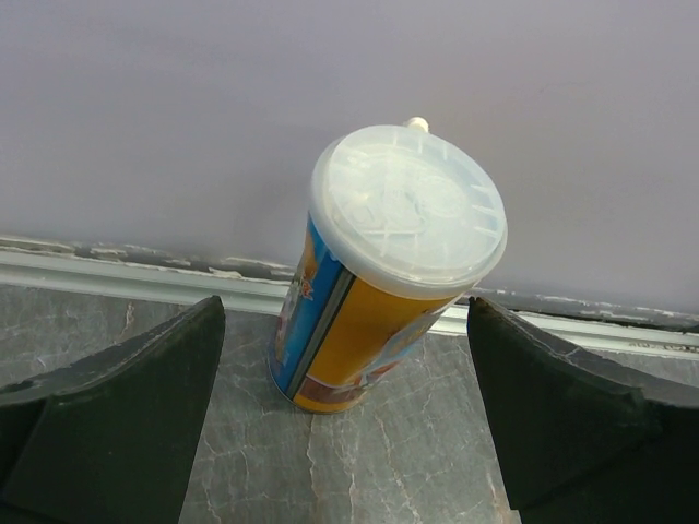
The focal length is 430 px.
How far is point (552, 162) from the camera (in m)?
0.249
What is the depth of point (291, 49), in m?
0.184
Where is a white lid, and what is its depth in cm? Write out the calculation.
Position in the image: (406, 210)
Endpoints: (337, 141), (477, 281)
Size in pixels = sqrt((477 - 337)**2 + (281 - 141)**2) = 198 px
True size ~ 6.3 cm
Distance from the camera = focal length * true size / size in pixels = 430 * 6.3 / 198 = 13.7 cm
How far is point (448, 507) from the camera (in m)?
0.222
